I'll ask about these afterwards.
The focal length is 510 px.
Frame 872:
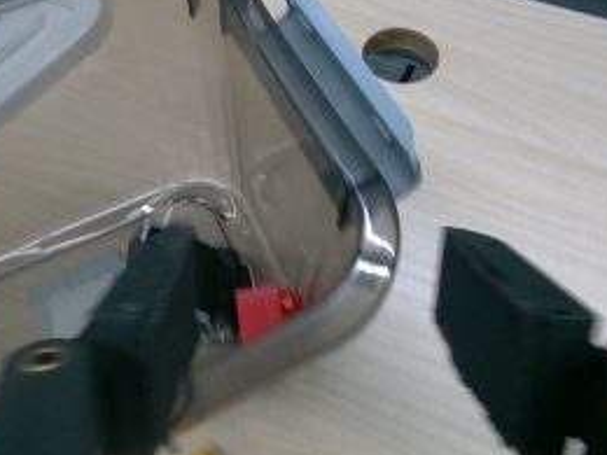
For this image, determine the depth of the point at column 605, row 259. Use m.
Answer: 0.273
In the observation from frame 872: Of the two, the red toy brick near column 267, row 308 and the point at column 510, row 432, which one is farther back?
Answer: red toy brick near column 267, row 308
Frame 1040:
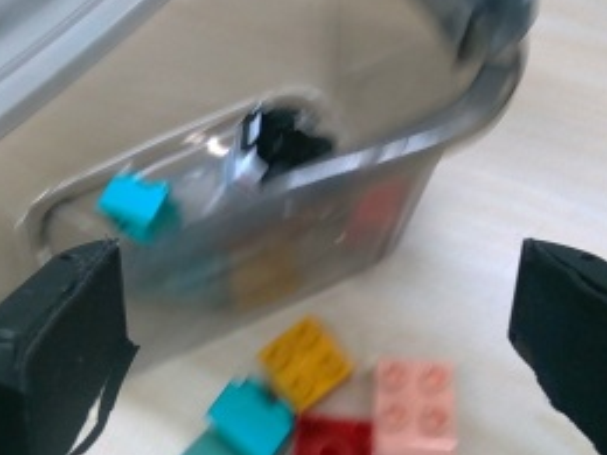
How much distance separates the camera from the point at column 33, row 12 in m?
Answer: 0.347
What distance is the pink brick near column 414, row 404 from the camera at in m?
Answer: 0.209
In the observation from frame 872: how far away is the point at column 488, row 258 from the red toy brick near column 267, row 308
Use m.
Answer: 0.144
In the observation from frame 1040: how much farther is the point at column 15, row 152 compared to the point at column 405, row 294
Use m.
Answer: 0.058
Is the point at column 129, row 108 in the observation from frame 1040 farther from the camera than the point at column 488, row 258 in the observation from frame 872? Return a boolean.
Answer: true
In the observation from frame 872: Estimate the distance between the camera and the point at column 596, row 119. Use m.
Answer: 0.314
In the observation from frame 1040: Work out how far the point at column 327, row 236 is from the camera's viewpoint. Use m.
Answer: 0.192
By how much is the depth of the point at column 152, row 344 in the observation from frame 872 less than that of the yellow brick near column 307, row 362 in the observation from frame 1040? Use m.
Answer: 0.150
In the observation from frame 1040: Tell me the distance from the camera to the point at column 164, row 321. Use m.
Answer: 0.202
